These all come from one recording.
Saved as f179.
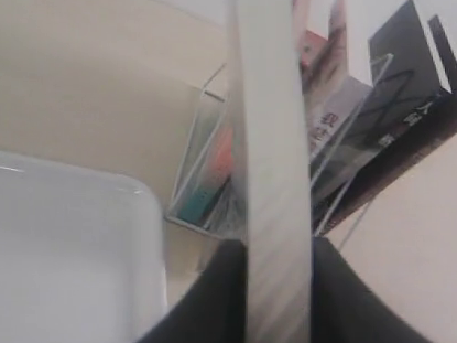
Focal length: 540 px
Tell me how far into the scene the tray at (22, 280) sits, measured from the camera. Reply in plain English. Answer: 37.3 cm from the camera.
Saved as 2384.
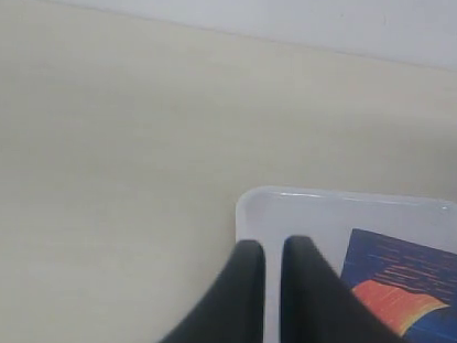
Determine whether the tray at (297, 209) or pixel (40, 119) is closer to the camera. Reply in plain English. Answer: The tray at (297, 209) is nearer.
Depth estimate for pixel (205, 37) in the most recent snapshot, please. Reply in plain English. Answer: Roughly 65.1 cm from the viewpoint.
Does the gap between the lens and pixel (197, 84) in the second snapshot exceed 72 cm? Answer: no
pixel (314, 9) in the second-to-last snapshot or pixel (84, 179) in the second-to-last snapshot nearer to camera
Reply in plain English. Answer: Should be pixel (314, 9) in the second-to-last snapshot.
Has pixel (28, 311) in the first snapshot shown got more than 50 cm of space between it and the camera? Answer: no
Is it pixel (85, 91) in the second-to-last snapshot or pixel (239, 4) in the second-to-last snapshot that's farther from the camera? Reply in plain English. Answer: Farther: pixel (85, 91) in the second-to-last snapshot
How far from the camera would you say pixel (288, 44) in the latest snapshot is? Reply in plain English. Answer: About 66.8 cm from the camera.
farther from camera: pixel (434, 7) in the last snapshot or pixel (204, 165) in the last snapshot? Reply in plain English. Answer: Pixel (434, 7) in the last snapshot.
